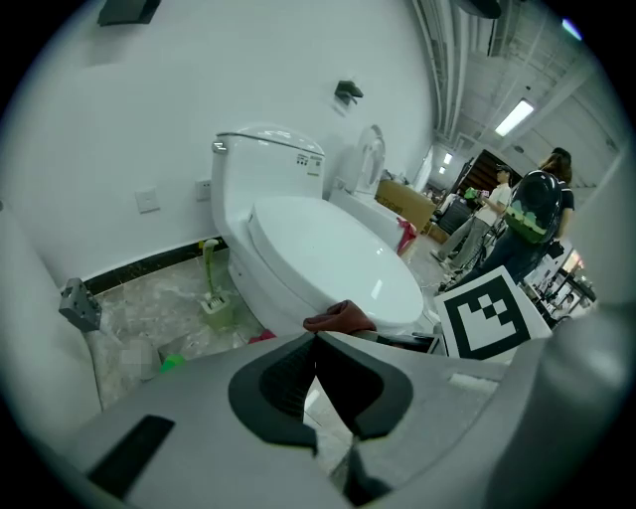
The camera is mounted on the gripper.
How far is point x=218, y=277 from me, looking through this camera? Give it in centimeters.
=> 65.0 cm
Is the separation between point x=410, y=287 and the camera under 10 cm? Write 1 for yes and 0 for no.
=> 0
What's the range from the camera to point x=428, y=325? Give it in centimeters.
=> 82.2 cm
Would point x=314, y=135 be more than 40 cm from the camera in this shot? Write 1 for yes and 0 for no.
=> 1
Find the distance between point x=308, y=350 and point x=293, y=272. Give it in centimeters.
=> 14.0 cm
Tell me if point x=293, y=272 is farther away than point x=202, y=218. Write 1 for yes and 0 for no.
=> 0
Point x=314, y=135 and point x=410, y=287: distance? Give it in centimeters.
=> 96.3 cm
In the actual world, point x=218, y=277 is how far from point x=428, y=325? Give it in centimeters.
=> 129.9 cm
